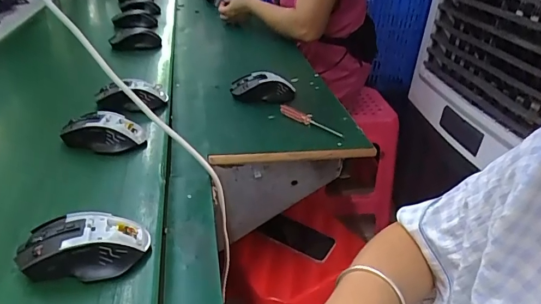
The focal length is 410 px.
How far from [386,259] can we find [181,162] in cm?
28.4

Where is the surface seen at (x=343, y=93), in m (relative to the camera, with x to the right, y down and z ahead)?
(0.219, -0.177, 1.233)

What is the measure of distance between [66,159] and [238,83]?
312 millimetres

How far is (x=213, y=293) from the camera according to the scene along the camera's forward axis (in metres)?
0.368

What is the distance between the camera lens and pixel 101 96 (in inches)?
26.78

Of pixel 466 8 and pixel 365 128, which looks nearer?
pixel 466 8

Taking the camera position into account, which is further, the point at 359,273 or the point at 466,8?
the point at 466,8

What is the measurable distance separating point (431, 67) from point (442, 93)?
0.291 feet

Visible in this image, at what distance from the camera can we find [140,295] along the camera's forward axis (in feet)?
1.237

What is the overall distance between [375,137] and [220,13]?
0.658 meters

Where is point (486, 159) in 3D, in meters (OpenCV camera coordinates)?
(0.532, 0.018, 1.008)

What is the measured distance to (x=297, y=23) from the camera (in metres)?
0.950

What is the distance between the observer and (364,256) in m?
0.386

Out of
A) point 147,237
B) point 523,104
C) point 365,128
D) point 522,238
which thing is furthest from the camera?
point 365,128

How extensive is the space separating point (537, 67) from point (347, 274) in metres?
0.802

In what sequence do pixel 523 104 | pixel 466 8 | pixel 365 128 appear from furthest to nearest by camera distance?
pixel 365 128
pixel 466 8
pixel 523 104

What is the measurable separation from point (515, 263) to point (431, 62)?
3.523 feet

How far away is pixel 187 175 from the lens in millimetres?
520

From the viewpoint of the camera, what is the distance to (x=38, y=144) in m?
0.595

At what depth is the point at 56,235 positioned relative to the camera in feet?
1.245

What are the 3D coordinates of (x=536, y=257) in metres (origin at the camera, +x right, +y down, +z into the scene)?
(0.170, 0.068, 0.261)

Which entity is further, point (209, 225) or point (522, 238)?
point (209, 225)

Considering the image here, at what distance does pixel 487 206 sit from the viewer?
0.991ft
